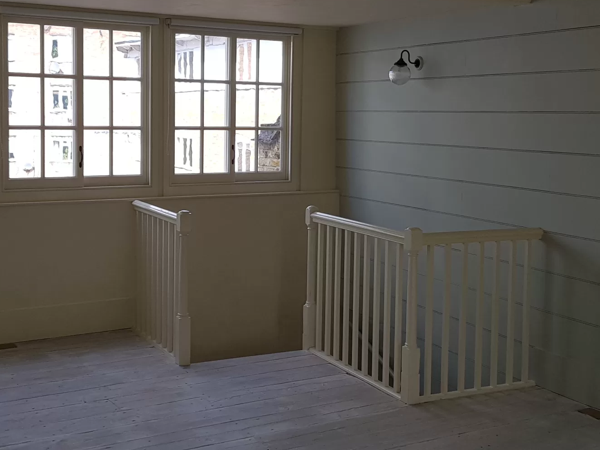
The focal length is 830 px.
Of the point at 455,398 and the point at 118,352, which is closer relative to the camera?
the point at 455,398

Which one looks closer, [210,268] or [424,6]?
[424,6]

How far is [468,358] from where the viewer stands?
5.08 m

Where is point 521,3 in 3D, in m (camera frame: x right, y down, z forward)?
(1.21, -1.21, 4.47)

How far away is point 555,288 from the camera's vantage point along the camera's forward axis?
14.6 ft

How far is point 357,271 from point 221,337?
5.39 ft

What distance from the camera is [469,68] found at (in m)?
4.95

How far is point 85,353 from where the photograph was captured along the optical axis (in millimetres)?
5139

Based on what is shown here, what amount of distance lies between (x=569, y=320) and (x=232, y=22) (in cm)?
314

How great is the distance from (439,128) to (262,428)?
7.55ft

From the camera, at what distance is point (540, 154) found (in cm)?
447

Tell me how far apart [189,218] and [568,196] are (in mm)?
2075

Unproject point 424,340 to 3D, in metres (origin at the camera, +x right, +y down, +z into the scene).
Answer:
(0.75, 0.69, 5.03)

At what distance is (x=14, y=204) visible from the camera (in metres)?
5.31

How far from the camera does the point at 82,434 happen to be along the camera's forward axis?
386 cm

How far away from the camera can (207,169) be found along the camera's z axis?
6.03 meters

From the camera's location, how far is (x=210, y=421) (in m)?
4.03

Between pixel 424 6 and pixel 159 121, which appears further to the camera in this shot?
pixel 159 121

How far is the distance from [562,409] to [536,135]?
56.6 inches

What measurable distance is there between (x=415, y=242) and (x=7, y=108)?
9.16ft

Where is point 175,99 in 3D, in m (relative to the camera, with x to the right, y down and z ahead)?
(-0.88, -0.88, 5.81)
